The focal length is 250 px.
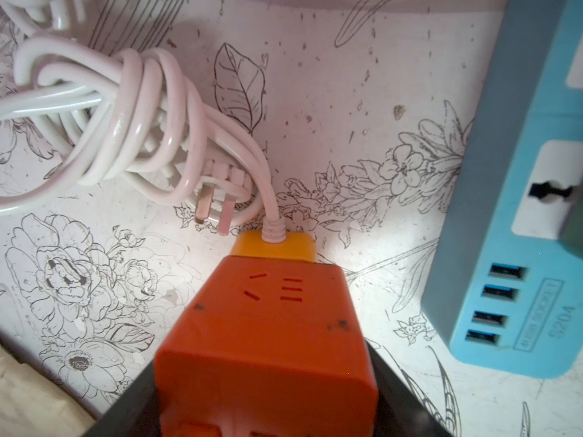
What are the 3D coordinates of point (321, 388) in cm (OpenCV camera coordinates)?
(0.7, 4.0, 6.4)

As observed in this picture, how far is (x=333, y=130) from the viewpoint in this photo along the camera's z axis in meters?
0.13

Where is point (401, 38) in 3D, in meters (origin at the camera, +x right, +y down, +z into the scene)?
(0.050, -0.077, 0.118)

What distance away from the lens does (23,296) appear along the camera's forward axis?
7.50 inches

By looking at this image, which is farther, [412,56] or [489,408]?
[489,408]

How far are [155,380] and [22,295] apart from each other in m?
0.23

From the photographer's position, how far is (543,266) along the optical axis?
0.11m

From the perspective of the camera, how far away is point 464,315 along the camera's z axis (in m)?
0.12

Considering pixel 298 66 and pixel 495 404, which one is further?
pixel 495 404

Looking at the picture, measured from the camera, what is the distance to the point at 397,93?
4.91 inches

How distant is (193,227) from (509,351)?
172mm

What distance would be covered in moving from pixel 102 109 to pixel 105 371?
0.715 feet

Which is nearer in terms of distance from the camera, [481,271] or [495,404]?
[481,271]

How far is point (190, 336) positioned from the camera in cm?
6.9

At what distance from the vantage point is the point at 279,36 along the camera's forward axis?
0.12m

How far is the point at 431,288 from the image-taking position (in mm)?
144

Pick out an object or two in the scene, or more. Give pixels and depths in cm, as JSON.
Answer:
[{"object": "orange plastic cube plug", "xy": [262, 341], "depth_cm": 7.0}]

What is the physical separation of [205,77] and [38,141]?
130 mm
